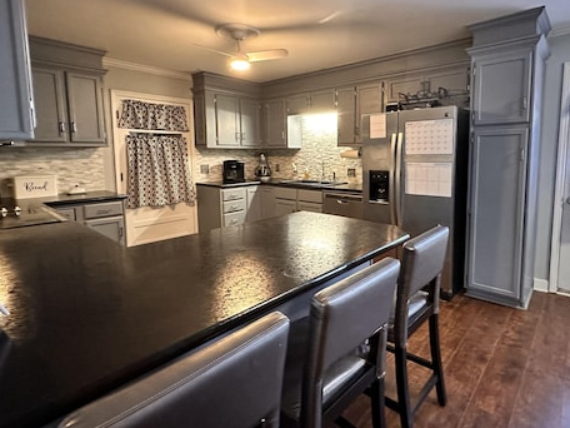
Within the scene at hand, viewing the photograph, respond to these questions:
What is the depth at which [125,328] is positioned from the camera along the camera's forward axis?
0.92 meters

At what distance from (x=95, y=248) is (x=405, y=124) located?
2566 mm

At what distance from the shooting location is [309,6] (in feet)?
7.85

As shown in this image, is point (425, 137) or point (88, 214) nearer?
point (425, 137)

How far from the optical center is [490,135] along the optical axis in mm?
2703

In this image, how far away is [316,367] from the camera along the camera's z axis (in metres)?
0.95

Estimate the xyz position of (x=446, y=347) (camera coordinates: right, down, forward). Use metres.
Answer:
(1.11, 0.90, 2.34)

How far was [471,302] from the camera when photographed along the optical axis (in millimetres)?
2975

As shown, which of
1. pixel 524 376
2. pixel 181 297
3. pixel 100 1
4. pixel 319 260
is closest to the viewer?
pixel 181 297

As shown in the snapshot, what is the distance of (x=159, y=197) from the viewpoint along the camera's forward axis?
4.47m

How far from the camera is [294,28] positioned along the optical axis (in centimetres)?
280

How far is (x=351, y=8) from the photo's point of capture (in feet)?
7.83

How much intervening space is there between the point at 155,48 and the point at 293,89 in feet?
5.90

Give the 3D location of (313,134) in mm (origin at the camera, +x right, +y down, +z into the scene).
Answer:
(416, -1134, 4800)

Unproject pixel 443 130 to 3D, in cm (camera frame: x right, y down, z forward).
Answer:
(136, -71, 280)

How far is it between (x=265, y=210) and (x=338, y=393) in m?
3.77

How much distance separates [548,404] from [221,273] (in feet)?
6.09

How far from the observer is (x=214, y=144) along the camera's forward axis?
463cm

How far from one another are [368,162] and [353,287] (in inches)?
104

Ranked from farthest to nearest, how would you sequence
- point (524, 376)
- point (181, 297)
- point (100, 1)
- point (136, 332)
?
point (100, 1), point (524, 376), point (181, 297), point (136, 332)

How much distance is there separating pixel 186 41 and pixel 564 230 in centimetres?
386

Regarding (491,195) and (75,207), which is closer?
(491,195)

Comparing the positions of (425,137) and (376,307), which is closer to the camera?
(376,307)
